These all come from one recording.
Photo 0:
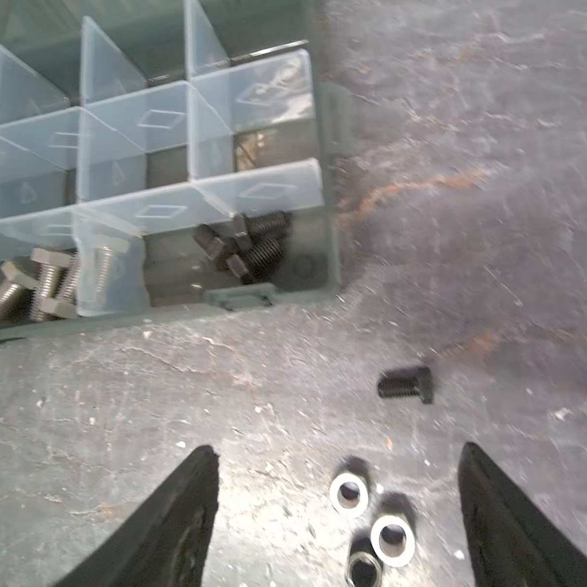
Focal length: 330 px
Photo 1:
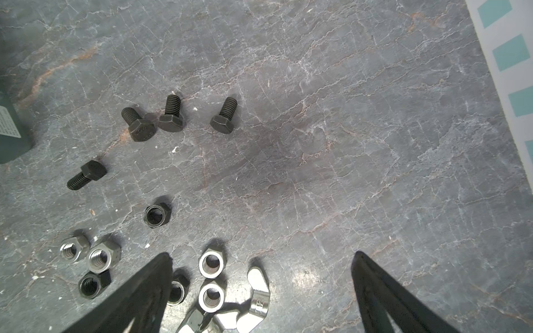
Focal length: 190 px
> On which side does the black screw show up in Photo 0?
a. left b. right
b
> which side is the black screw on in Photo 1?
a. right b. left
b
